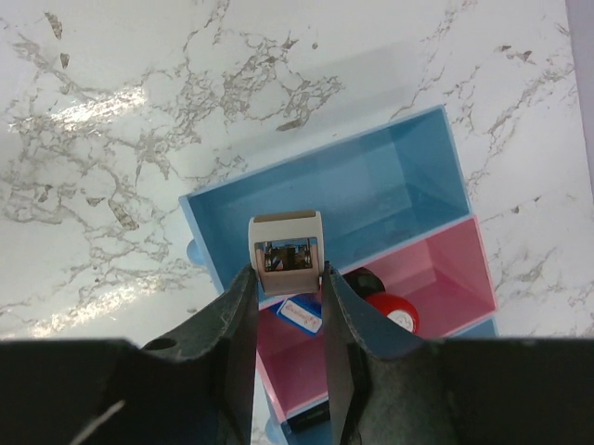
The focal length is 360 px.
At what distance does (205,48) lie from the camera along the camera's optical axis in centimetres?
25.0

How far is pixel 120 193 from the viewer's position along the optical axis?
25.1 cm

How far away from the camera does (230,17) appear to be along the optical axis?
0.250 m

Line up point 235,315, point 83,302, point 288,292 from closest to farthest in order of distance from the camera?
point 235,315 < point 288,292 < point 83,302

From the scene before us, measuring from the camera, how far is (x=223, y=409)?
0.066 meters

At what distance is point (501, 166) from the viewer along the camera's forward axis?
1.052ft

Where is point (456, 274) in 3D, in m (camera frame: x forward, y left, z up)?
(0.283, -0.126, -0.041)

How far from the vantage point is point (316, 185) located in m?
0.280

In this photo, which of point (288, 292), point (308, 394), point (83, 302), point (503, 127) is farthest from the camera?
point (503, 127)

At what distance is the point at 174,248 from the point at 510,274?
0.304m

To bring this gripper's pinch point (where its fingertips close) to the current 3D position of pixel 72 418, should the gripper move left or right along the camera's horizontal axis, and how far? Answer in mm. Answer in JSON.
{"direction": "left", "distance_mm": 17}

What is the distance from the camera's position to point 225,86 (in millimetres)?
256

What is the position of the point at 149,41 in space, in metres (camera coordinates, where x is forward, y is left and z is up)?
(0.241, 0.097, 0.122)

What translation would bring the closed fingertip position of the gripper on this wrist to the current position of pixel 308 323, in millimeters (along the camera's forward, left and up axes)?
(89, -11, -45)

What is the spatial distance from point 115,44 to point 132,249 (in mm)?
139

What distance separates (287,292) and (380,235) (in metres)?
0.137

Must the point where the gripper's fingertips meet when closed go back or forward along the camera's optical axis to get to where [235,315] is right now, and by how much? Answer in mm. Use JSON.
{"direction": "back", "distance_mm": 56}

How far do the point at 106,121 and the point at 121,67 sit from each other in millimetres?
38

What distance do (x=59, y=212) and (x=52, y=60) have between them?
98 millimetres

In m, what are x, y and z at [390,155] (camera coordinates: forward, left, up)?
(0.290, -0.076, 0.054)

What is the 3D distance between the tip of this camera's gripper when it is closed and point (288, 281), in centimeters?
1.4

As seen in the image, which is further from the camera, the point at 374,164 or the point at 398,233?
the point at 374,164

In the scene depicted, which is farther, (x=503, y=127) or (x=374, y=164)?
(x=503, y=127)

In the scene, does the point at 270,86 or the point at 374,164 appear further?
the point at 374,164

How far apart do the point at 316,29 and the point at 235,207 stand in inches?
5.68

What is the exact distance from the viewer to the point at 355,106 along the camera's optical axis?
28.1cm

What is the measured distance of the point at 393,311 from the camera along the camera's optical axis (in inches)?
8.85
